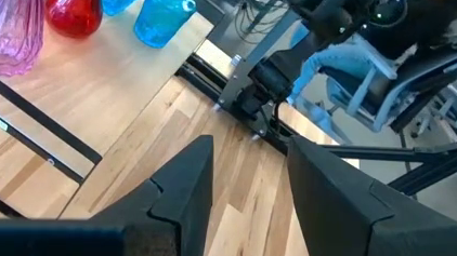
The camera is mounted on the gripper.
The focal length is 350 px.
> Reading the photo right to left like a line of Arabic text, do you come to the pink vase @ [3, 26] before or after the photo's centre?
after
> Is the pink vase neither right of the centre nor in the exact middle of the photo?
yes
